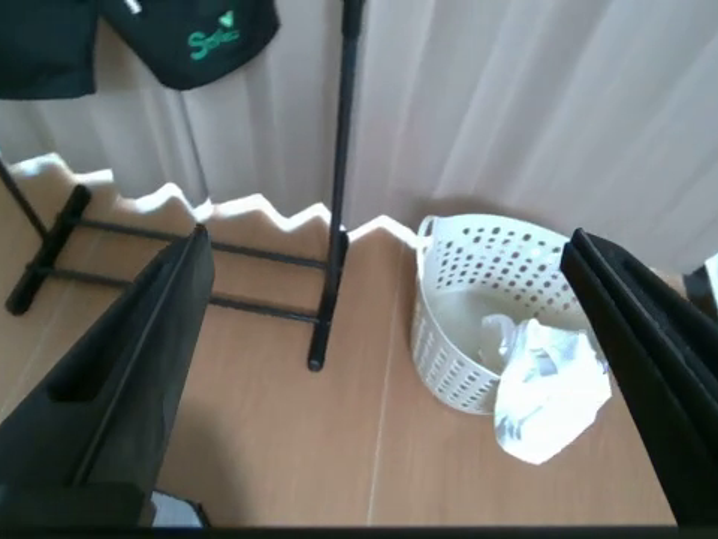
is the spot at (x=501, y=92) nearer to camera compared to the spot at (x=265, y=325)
Yep.
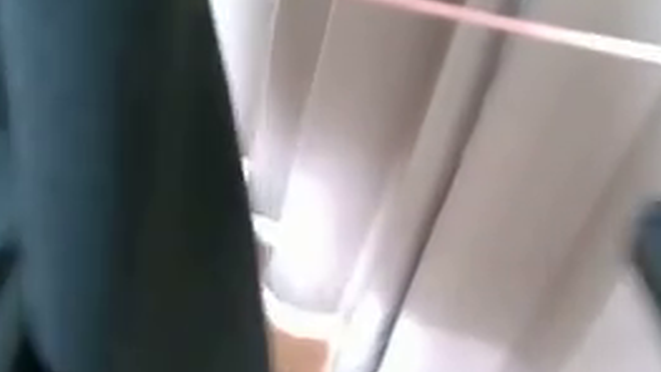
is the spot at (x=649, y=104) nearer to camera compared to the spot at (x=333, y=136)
Yep.
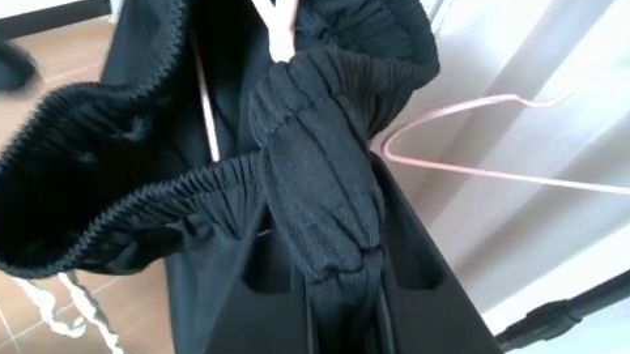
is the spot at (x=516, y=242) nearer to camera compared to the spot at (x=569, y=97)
Nope.
